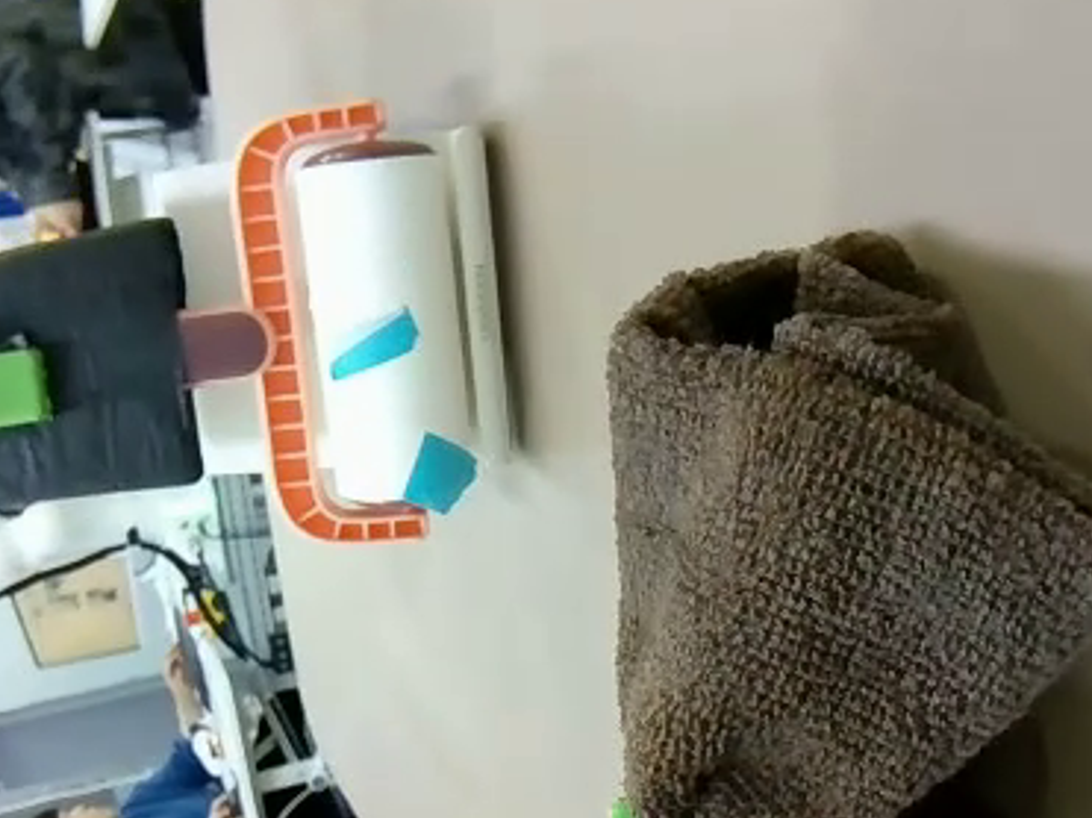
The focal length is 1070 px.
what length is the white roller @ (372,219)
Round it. ~10 centimeters
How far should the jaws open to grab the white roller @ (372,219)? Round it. ~4 centimeters
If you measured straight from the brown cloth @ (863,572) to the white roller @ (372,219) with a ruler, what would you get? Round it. ~22 centimeters
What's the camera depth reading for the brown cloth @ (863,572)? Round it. ~11 centimeters
